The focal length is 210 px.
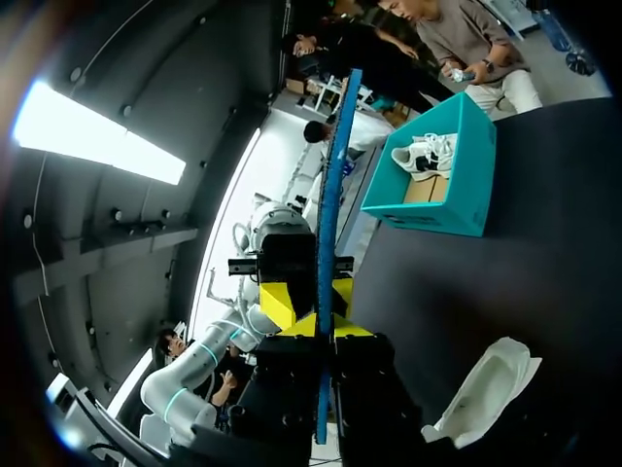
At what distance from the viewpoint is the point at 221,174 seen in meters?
4.175

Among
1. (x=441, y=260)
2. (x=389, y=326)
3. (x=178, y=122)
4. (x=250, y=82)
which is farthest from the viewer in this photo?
(x=250, y=82)

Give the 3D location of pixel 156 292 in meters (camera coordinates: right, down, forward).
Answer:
(-4.052, 1.263, 3.510)

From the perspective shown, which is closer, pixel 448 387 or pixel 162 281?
pixel 448 387

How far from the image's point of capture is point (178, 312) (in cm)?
426.1

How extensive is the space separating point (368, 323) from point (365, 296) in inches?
4.31

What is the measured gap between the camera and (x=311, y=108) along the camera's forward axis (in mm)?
4208

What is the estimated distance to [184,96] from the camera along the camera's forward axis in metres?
2.085

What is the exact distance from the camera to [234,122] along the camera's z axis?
13.188 ft

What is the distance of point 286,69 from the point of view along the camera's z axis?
3.362 meters

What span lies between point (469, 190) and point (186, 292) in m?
5.782

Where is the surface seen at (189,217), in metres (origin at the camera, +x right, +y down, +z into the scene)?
(-3.343, -0.535, 4.142)

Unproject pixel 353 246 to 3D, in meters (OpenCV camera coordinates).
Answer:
(0.164, 0.044, 1.244)

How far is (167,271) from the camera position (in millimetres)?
3922

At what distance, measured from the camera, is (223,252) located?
4.407 metres

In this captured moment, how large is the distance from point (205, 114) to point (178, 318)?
16.915ft

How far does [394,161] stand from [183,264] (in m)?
5.336

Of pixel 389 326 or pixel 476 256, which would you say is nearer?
pixel 476 256

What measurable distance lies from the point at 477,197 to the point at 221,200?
4.884 metres

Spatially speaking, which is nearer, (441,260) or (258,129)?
(441,260)

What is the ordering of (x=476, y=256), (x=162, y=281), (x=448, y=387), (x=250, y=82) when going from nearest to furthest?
(x=448, y=387) < (x=476, y=256) < (x=250, y=82) < (x=162, y=281)

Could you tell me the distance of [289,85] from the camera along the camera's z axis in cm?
374.5

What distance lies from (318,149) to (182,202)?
3.238 metres
